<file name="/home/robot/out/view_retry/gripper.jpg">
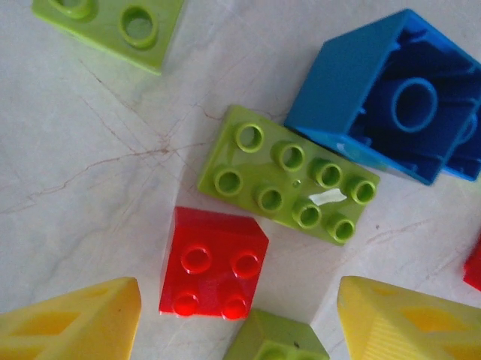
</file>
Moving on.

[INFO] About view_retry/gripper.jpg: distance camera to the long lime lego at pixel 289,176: 10 centimeters
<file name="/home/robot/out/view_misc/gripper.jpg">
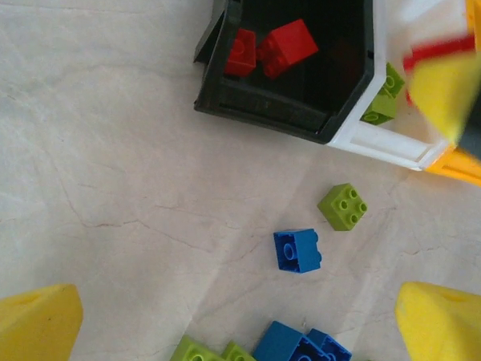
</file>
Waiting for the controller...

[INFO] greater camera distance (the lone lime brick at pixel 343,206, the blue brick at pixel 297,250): the lone lime brick
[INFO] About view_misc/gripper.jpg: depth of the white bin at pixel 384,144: 29 centimeters
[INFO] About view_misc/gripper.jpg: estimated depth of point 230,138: 27 centimeters
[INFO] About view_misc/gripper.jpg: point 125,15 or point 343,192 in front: point 125,15
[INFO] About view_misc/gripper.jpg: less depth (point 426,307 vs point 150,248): point 426,307
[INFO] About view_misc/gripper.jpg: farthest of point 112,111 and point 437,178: point 437,178
